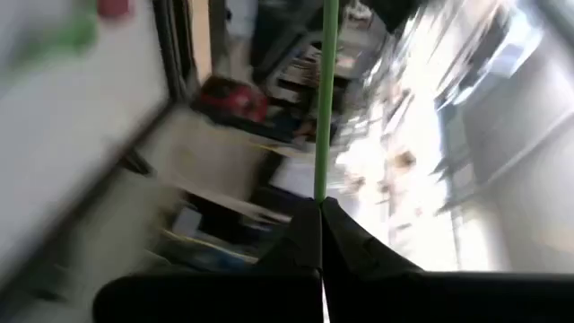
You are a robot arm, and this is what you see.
Question: In this photo, does the spot at pixel (357, 173) lie less than 8 meters from the point the shot was taken from?
A: Yes
B: No
Answer: A

Question: Find the distance between the spot at pixel (187, 135) and the camera.
A: 1.7 meters
B: 4.2 meters
C: 2.7 meters
D: 6.5 meters
Answer: C

Question: How big is the depth gap between the spot at pixel (357, 160) and the spot at pixel (561, 194)?
A: 1.7 meters
B: 2.6 meters
Answer: B

